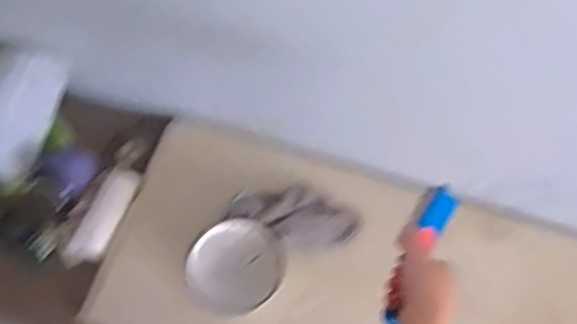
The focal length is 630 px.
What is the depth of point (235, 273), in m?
0.84
